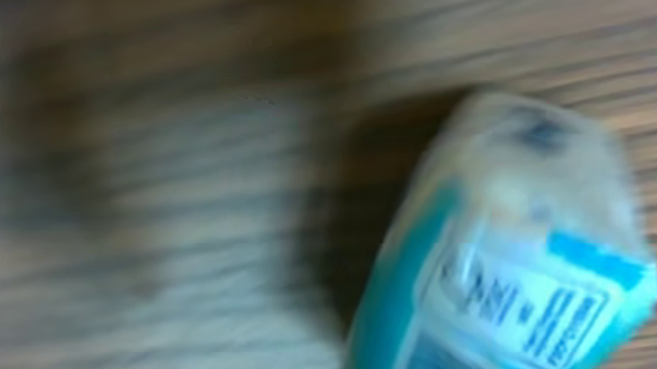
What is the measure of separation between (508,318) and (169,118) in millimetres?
62

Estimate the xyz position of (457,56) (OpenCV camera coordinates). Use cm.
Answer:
(2.2, -2.2, 9.7)

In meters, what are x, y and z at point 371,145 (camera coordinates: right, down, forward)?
(0.008, -0.007, 0.102)

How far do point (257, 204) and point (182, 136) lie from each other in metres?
0.019

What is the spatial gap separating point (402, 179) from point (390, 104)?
0.60 inches

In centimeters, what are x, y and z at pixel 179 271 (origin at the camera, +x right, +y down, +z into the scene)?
(-2.9, 1.7, 10.7)

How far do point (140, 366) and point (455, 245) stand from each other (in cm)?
7.8

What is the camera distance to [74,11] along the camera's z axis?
0.279 ft

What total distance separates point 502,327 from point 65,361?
9.1 cm

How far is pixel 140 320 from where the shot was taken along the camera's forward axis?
111 millimetres

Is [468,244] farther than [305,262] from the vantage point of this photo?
No

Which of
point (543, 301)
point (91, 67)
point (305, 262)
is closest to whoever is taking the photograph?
point (543, 301)

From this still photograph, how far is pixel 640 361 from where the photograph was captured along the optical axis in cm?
14.0

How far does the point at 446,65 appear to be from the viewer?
3.85 inches

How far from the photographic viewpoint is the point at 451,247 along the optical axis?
0.073 metres

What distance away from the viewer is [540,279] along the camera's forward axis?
6.8cm

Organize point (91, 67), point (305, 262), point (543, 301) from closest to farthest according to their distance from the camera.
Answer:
point (543, 301) < point (91, 67) < point (305, 262)

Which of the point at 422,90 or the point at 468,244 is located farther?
the point at 422,90

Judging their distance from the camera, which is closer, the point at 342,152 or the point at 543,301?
the point at 543,301

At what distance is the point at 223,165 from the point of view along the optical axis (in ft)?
0.326

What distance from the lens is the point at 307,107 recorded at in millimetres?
97

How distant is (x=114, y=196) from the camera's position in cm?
9.9

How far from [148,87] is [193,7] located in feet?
0.049
